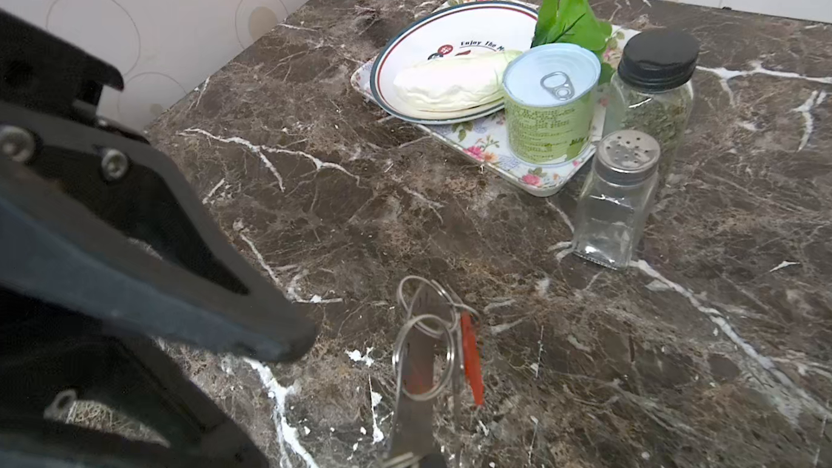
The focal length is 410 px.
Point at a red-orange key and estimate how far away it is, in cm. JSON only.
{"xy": [470, 353], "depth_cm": 27.9}
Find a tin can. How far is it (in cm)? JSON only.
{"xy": [551, 78], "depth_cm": 32.7}
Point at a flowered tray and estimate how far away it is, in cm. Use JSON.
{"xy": [479, 138], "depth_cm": 39.7}
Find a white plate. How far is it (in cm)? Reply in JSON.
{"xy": [479, 27], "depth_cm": 48.0}
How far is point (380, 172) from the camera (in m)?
0.41
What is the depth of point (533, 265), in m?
0.31
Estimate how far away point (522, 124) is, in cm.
33.5
